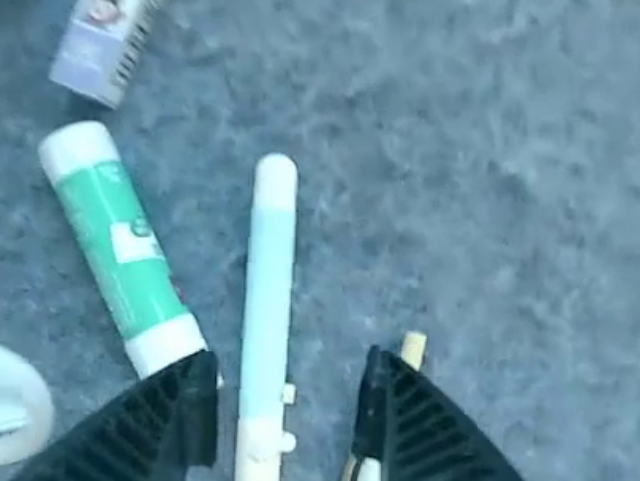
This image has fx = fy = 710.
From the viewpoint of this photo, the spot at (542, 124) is 0.20 metres away.
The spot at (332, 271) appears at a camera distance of 0.20 metres.
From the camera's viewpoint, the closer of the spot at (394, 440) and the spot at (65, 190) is the spot at (394, 440).
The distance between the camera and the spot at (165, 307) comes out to 0.19 metres.
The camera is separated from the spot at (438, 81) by 0.20 metres.
